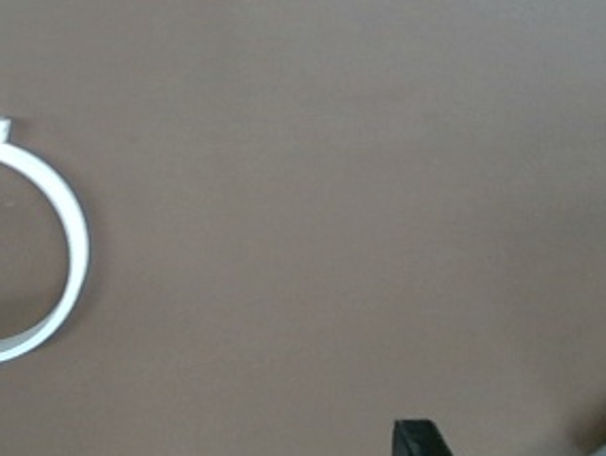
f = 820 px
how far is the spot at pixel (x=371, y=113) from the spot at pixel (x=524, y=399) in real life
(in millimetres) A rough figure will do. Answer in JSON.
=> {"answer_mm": 250}
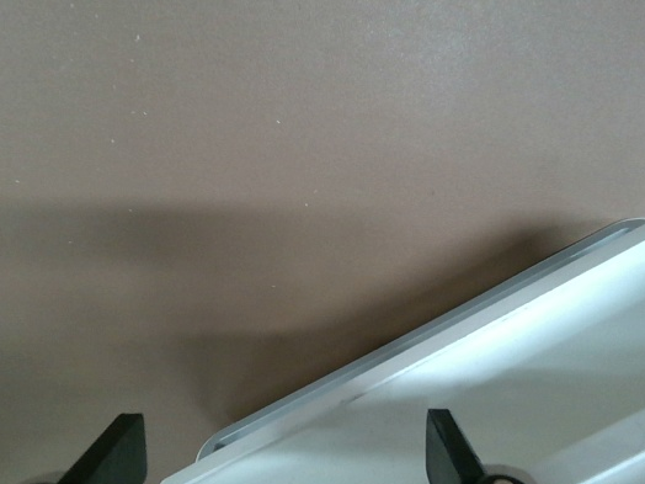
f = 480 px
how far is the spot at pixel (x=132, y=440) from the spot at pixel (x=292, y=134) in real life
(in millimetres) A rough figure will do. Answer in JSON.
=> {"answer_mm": 161}
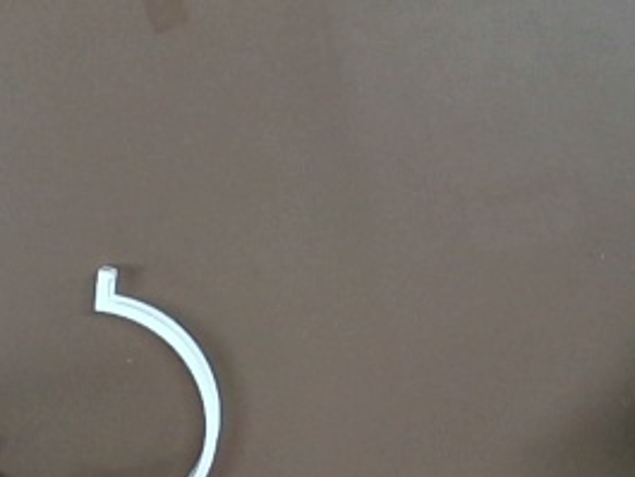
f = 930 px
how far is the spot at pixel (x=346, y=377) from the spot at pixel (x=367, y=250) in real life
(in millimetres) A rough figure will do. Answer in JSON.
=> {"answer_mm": 83}
